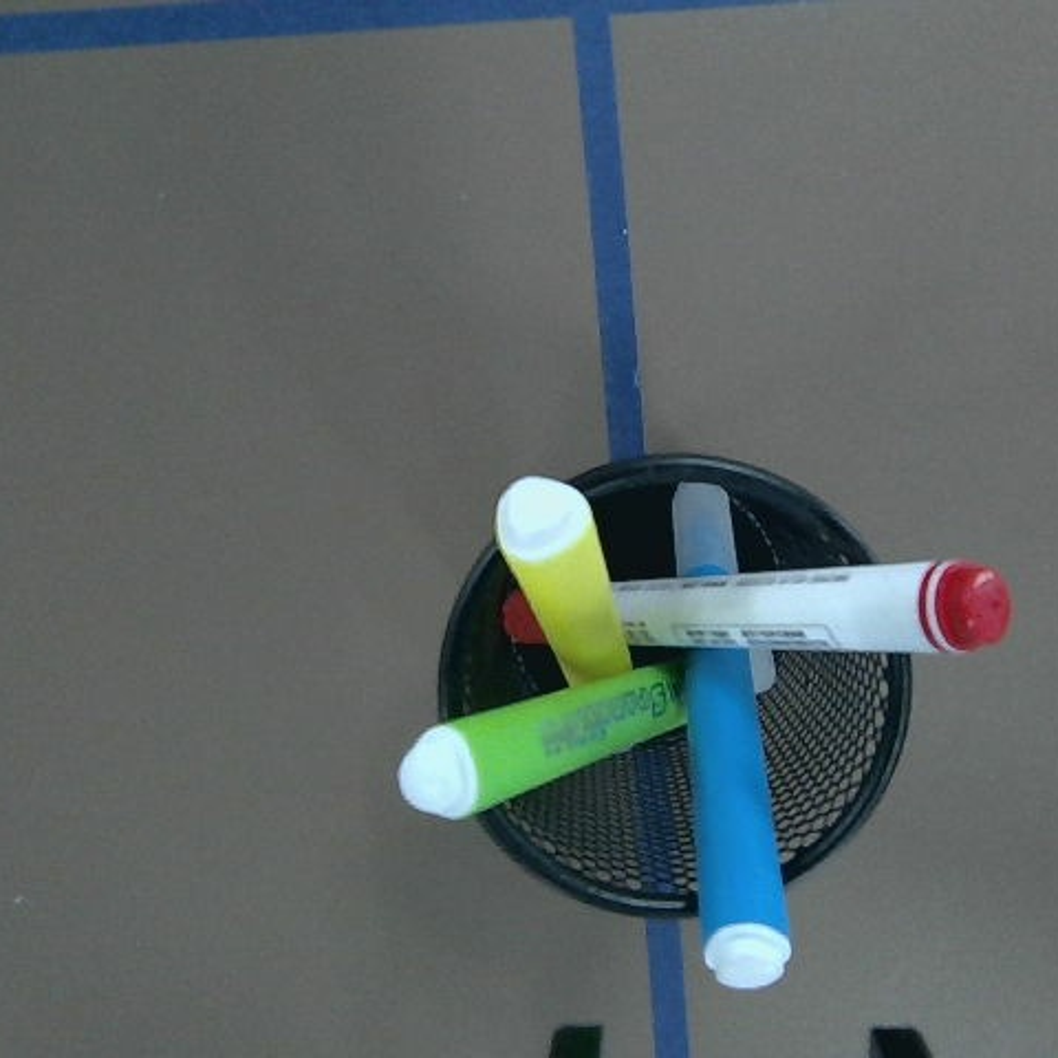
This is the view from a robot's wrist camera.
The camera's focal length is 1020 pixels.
Q: If the yellow pen at [547, 538] were pushed straight toward the blue pen at [739, 860], which way would it move from the camera's view, left or right?
A: right
Q: If the aim is to nudge the blue pen at [739, 860] so it ends up nearer the yellow pen at [547, 538], should the gripper contact the blue pen at [739, 860] on its right or left side from the camera's perspective?
A: right
